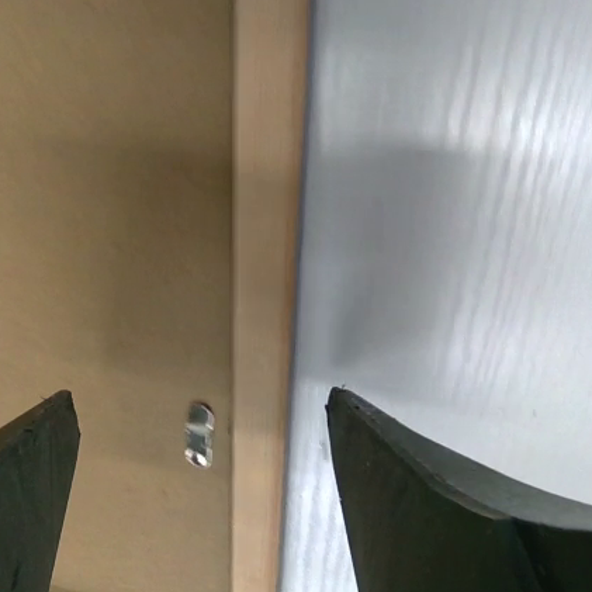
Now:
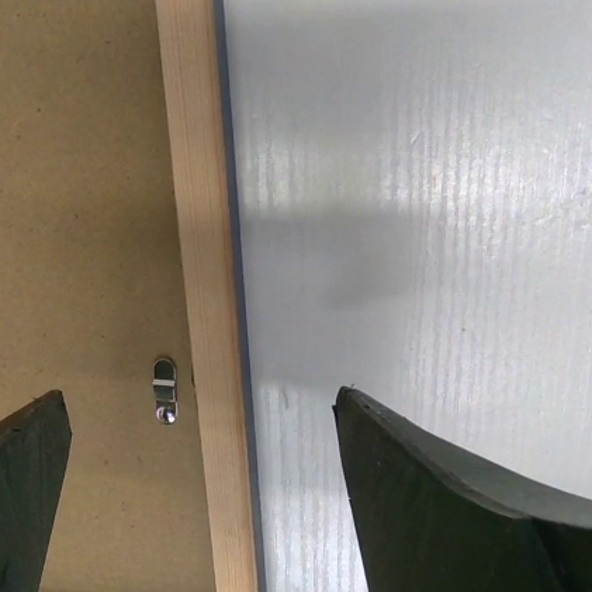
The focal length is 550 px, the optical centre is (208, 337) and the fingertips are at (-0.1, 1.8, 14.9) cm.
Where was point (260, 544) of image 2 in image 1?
[279, 579]
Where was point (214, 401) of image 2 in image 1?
[251, 443]
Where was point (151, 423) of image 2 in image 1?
[180, 463]
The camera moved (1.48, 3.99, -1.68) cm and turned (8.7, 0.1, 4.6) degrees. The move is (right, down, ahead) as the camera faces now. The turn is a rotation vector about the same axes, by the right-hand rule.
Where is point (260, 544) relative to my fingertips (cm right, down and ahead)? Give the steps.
Match in image 1: (279, 579)
Lens distortion: small
With the camera's turn undone = (279, 579) rotated by (-8.7, -0.1, -4.6) degrees = (308, 679)
Disparity in y = 679 − 544 = 135 px
Pixels from centre = 679 − 337 = 342 px
Depth = (focal length × move down − pixels from centre × move ahead) / disparity = (550 × 3.99 − 342 × (-1.68)) / 135 = (2194.5 − (-574.56)) / 135 = 2769.06 / 135 = 20.5 cm
Right of the camera = (x − centre x) × depth / focal length = (260 − 208) × 20.5 / 550 = 1.9 cm
Down from the camera = (y − centre y) × depth / focal length = (544 − 337) × 20.5 / 550 = 7.7 cm
From the fingertips = (right, down, depth) − fingertips = (1.9, 7.7, 20.5) − (-0.1, 1.8, 14.9) = (2.0, 5.9, 5.6) cm
Between the fingers? no
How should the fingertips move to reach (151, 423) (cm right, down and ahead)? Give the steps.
Match in image 1: (180, 463)
Lens distortion: small
With the camera's turn undone = (180, 463) rotated by (-8.7, -0.1, -4.6) degrees = (192, 557)
Disparity in y = 557 − 423 = 134 px
Pixels from centre = 557 − 337 = 220 px
Depth = (focal length × move down − pixels from centre × move ahead) / disparity = (550 × 3.99 − 220 × (-1.68)) / 134 = (2194.5 − (-369.6)) / 134 = 2564.1 / 134 = 19.1 cm
Right of the camera = (x − centre x) × depth / focal length = (151 − 208) × 19.1 / 550 = -2.0 cm
Down from the camera = (y − centre y) × depth / focal length = (423 − 337) × 19.1 / 550 = 3.0 cm
From the fingertips = (right, down, depth) − fingertips = (-2.0, 3.0, 19.1) − (-0.1, 1.8, 14.9) = (-1.9, 1.2, 4.2) cm
Between the fingers? no
